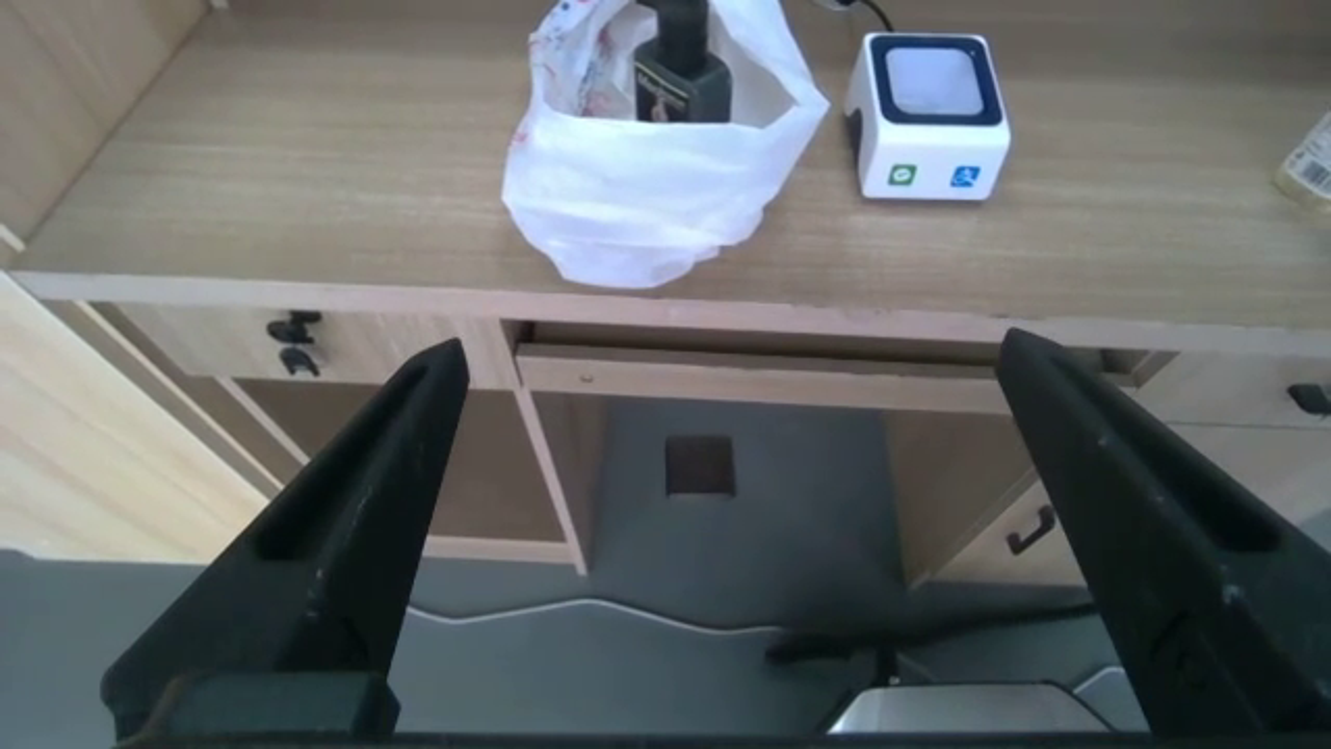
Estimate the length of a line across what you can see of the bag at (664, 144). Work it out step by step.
True size ≈ 17.5 cm
Opposite edges: (512, 144), (805, 144)
Apparent size = 805 − 512 = 293 px
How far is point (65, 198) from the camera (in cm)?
47.7
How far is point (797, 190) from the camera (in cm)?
49.2
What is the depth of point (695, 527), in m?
1.082
